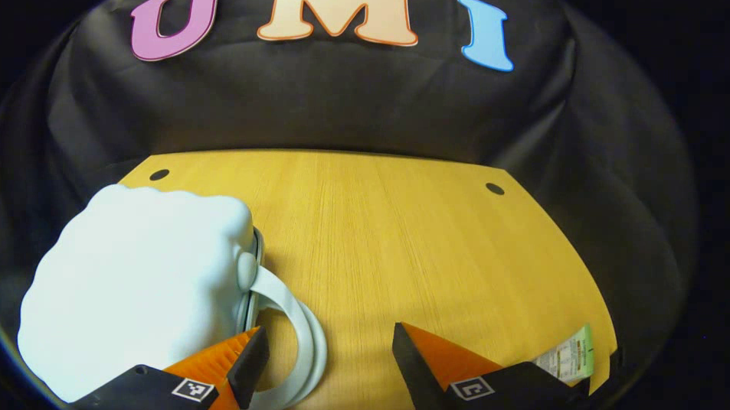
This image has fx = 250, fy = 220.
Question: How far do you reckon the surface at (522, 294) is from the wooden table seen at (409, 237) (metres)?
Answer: 0.234 metres

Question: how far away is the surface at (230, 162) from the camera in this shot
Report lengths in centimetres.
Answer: 50.6 centimetres

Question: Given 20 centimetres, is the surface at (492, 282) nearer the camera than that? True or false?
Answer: false

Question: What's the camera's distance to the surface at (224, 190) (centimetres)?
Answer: 42.1 centimetres

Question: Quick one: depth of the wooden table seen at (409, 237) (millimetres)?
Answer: 390 millimetres

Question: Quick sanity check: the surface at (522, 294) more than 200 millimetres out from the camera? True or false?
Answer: true

